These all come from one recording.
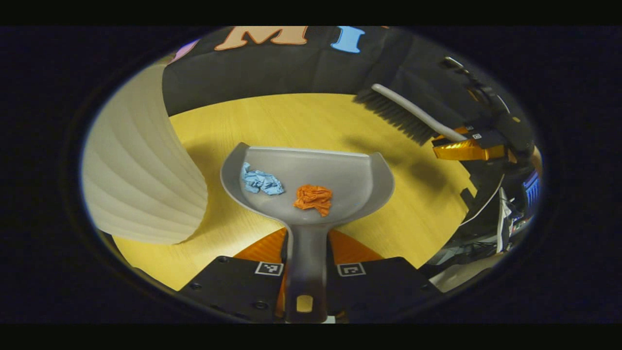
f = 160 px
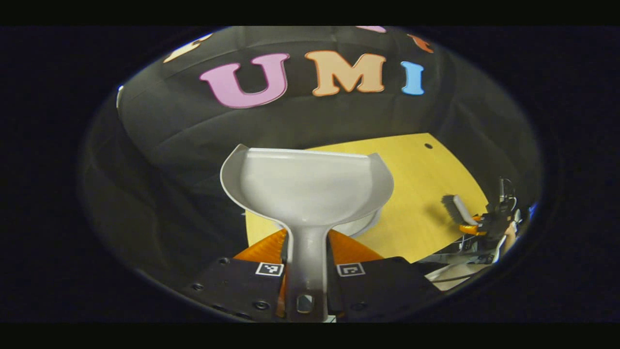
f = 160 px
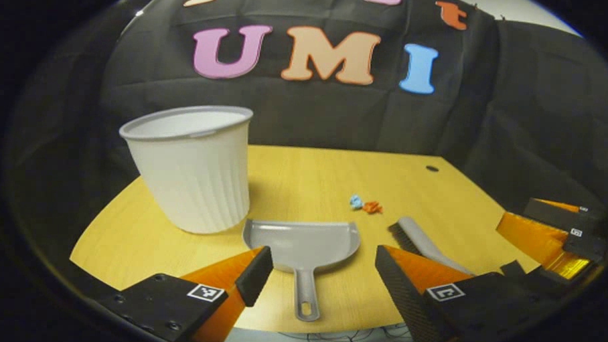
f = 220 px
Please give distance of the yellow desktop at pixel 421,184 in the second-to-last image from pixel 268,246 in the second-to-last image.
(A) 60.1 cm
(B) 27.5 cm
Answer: A
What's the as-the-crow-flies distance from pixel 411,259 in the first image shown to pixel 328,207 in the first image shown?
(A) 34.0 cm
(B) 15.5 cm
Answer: B
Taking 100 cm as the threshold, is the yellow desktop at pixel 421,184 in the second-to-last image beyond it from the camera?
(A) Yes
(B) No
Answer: B
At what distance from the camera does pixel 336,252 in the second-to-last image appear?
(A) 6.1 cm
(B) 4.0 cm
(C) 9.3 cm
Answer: C
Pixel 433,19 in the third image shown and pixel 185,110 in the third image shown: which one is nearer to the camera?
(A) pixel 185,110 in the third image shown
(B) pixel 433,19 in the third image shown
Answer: A
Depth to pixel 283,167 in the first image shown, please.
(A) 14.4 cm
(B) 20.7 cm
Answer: B
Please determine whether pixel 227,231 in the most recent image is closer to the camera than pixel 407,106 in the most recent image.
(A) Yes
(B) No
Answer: A
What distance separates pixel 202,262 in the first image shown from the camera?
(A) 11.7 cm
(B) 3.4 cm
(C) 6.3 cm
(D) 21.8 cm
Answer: A
